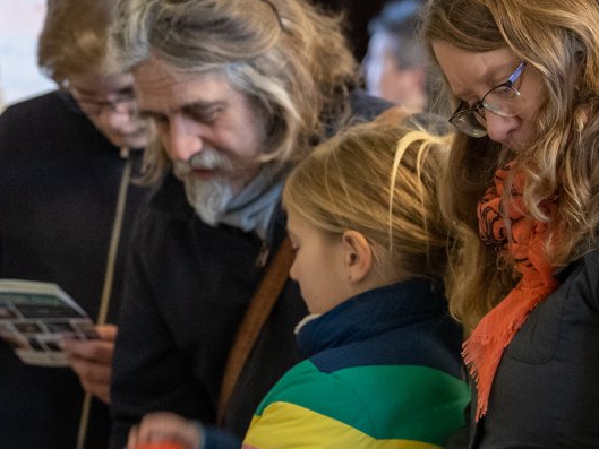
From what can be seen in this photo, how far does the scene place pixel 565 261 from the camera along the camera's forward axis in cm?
151

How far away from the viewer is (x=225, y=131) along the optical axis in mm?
2235

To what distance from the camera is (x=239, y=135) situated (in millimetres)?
2238

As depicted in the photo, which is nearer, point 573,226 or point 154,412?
point 573,226

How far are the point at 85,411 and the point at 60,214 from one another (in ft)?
1.18

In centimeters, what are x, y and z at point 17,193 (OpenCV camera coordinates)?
(-52, -6, 278)

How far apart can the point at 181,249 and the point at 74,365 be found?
0.45m

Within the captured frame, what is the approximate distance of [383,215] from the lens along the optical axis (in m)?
1.94

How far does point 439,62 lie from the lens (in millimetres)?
1632

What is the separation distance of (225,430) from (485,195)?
627mm

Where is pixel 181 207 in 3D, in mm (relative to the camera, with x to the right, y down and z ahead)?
(-179, -26, 2301)

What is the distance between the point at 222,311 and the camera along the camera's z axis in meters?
2.22

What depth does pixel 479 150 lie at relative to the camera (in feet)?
5.86

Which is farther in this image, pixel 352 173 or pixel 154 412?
pixel 154 412

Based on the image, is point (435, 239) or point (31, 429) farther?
point (31, 429)

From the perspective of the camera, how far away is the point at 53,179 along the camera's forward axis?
9.04ft

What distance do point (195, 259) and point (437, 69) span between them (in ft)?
2.08

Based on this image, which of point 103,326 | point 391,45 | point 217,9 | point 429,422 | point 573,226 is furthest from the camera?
point 391,45

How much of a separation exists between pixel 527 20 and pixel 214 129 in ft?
2.66

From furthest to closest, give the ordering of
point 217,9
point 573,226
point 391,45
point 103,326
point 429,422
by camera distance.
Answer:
point 391,45, point 103,326, point 217,9, point 429,422, point 573,226

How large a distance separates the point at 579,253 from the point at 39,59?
152cm

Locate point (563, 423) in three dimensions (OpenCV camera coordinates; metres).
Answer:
(0.25, 0.19, 1.52)

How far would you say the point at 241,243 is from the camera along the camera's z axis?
7.34ft
